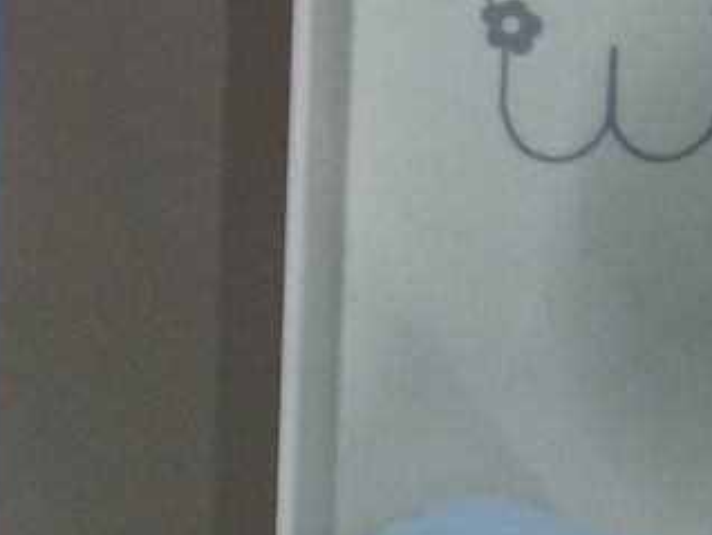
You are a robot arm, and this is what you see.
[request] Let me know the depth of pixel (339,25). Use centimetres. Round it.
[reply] 19 cm, roughly.
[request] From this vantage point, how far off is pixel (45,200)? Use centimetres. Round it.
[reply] Roughly 18 cm.
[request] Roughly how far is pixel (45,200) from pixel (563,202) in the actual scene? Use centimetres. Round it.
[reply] The distance is about 9 cm.
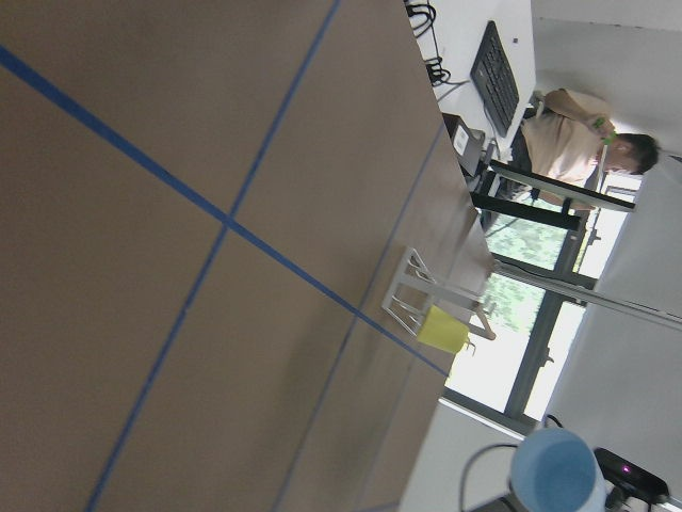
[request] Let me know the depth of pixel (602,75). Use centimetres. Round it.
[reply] 239 cm, roughly.
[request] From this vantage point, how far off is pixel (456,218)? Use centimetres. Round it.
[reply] Roughly 117 cm.
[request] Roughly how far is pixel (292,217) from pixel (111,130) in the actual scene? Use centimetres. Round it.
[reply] The distance is about 27 cm.
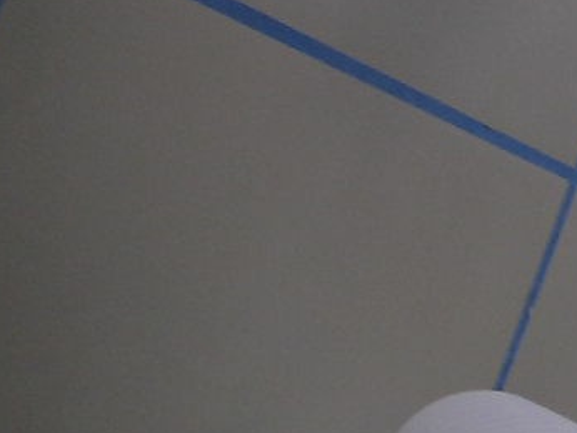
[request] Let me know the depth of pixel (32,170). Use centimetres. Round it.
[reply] 36 cm, roughly.
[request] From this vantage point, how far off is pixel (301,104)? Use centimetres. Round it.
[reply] Roughly 43 cm.
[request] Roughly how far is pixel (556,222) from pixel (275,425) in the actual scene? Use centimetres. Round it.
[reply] The distance is about 25 cm.
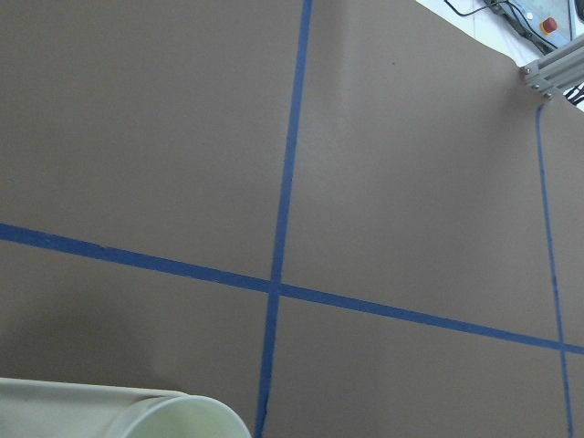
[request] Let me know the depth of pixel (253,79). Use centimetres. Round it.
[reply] 38 cm, roughly.
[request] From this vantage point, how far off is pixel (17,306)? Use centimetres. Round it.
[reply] Roughly 26 cm.
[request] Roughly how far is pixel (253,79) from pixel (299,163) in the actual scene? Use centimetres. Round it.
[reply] The distance is about 9 cm.
